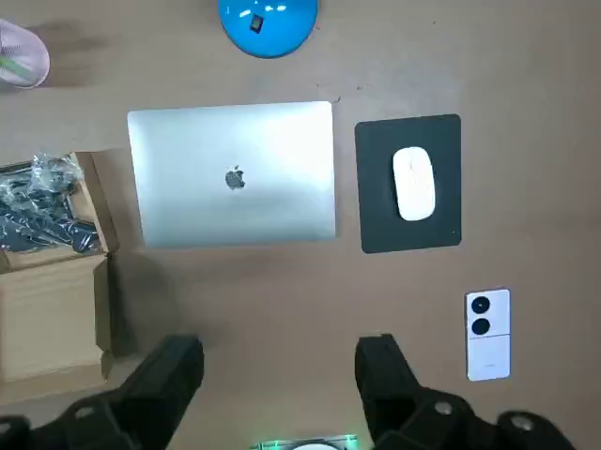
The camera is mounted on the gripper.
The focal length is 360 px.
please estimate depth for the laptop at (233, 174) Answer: ~55.7 centimetres
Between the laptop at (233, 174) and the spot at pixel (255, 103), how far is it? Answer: ~11.2 centimetres
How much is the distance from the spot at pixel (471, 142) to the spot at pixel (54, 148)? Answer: ~64.1 centimetres
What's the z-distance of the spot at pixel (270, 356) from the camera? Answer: ~62.7 centimetres
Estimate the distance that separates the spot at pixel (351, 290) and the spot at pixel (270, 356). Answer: ~18.3 centimetres
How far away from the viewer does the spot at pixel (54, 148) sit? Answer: ~54.9 centimetres
